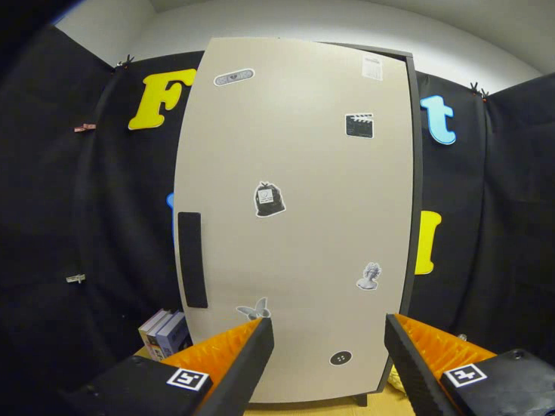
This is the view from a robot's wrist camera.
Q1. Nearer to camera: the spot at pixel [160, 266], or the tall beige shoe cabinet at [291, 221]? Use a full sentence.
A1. Depth-wise, of the spot at pixel [160, 266] and the tall beige shoe cabinet at [291, 221], the nearer is the tall beige shoe cabinet at [291, 221].

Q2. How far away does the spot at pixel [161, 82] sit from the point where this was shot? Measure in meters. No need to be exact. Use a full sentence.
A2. Measured from the camera, the spot at pixel [161, 82] is 0.88 m away.

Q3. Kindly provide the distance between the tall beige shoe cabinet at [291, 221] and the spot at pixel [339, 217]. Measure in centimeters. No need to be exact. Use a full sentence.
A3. Going straight from the tall beige shoe cabinet at [291, 221] to the spot at pixel [339, 217] covers 7 cm.

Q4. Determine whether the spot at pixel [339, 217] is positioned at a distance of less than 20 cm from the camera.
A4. Nope.

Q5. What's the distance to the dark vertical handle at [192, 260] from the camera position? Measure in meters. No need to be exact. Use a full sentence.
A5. The dark vertical handle at [192, 260] is at a depth of 0.31 m.

